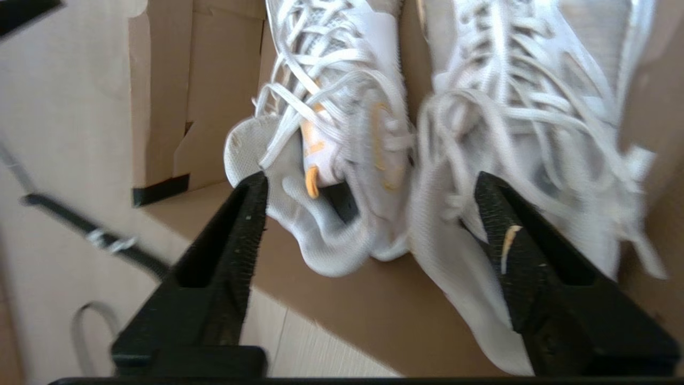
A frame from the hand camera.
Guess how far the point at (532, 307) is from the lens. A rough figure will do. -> Approximately 8 centimetres.
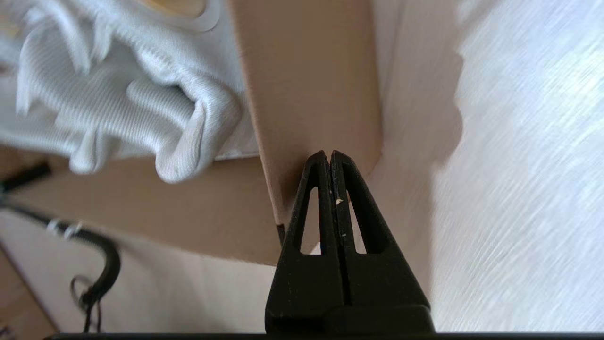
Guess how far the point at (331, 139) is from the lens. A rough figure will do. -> Approximately 16 centimetres.
